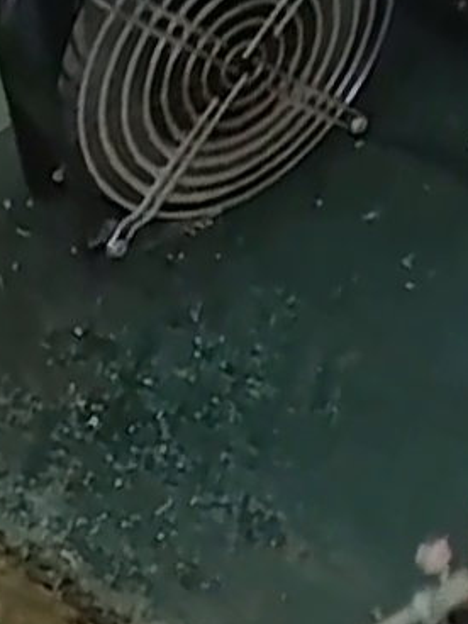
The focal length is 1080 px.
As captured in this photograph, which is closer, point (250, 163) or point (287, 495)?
point (287, 495)

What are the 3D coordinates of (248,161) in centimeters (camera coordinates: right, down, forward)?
(0.5, -5.7, 42.1)

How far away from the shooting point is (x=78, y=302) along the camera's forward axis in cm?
41.4

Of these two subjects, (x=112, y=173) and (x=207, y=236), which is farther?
(x=207, y=236)

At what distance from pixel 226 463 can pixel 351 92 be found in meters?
0.151

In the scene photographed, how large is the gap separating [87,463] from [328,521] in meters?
0.087

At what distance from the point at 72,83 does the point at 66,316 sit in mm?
99

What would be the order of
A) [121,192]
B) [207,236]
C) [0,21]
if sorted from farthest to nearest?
[207,236] > [121,192] > [0,21]

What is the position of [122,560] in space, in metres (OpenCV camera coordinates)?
(-0.038, 0.084, 0.359)

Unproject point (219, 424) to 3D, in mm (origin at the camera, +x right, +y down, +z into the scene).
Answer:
(-5, 41, 390)

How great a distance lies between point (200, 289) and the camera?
423 millimetres

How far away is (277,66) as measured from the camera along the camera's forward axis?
0.390m

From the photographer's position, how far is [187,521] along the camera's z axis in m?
0.368

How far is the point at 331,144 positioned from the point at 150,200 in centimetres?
8.5

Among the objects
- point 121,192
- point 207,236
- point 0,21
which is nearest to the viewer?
point 0,21

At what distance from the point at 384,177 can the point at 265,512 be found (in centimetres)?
15.6

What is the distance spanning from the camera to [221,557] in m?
0.362

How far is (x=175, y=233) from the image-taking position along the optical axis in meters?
0.432

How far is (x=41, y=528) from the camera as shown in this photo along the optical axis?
1.196ft

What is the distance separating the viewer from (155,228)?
0.429 meters

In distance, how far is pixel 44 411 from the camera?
39.1 cm

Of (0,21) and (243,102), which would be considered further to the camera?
(243,102)

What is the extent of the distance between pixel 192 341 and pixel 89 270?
0.050 m
